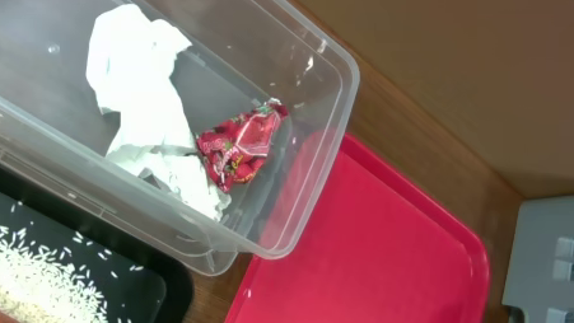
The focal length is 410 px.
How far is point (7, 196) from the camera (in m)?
0.305
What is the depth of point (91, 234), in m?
0.322
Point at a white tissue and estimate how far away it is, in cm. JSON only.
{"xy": [135, 45], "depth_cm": 32.5}
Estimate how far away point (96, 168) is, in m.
0.255
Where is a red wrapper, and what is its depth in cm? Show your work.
Position in the image: (234, 146)
Endpoints: (234, 117), (259, 167)
Size in the image = sqrt((259 - 234)^2 + (167 - 117)^2) = 56 px
Real size ≈ 5.1 cm
Depth = focal length * real size / size in the image = 410 * 5.1 / 56 = 37.3 cm
